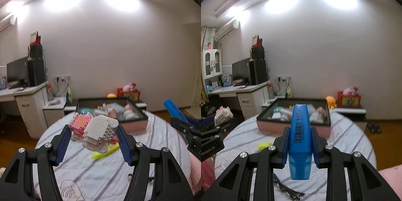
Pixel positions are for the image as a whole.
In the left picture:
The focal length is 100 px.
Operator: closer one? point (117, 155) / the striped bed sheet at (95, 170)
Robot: striped bed sheet at (95, 170)
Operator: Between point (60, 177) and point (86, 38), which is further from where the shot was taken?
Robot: point (86, 38)
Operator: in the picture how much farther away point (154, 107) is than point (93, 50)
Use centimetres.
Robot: 53.1
